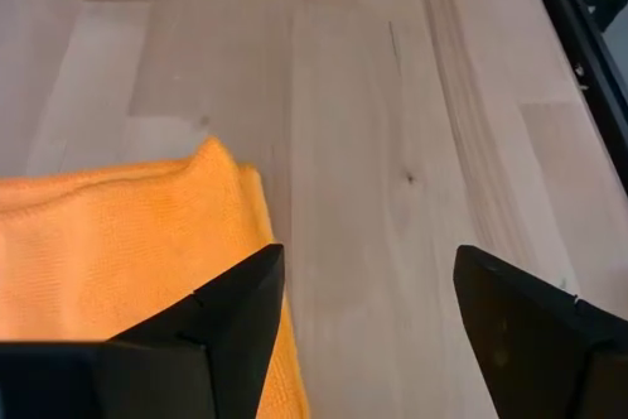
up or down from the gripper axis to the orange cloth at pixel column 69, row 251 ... down
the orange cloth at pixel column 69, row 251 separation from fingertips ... 16.2 centimetres
